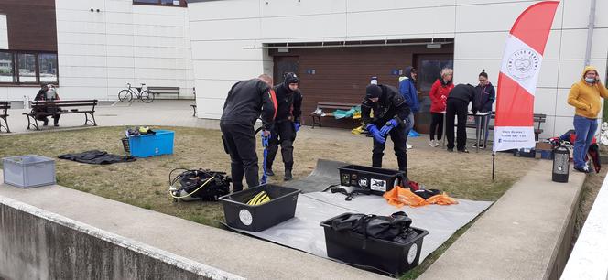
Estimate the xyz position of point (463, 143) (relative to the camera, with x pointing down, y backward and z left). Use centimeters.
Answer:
(7, -1024, -328)

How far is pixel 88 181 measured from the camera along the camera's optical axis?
285 inches

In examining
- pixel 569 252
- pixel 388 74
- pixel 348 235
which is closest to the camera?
pixel 348 235

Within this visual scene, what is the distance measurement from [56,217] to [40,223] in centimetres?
28

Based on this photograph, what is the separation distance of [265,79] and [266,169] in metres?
2.00

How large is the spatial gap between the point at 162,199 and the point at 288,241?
7.53 ft

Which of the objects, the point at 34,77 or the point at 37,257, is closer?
the point at 37,257

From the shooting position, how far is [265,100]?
238 inches

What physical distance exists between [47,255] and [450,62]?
978 cm

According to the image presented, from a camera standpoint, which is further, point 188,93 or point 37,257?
point 188,93

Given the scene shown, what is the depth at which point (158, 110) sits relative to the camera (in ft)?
65.7

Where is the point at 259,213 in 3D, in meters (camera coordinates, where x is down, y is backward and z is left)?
(0.72, -4.84, 0.43)

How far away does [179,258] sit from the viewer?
3926mm

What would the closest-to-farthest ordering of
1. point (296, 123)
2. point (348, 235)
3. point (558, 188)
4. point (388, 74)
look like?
point (348, 235), point (558, 188), point (296, 123), point (388, 74)

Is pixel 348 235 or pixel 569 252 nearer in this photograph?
pixel 348 235

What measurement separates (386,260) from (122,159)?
6333 mm

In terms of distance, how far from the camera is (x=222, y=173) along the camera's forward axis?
21.4 feet

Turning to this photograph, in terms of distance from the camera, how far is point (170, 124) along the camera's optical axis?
48.3 feet

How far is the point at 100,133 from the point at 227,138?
7690mm

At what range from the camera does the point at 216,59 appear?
15805 millimetres

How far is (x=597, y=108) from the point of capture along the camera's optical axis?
25.0ft

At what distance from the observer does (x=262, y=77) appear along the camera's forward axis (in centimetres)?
625

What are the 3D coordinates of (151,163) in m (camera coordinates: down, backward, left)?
(0.41, -8.71, 2.66)
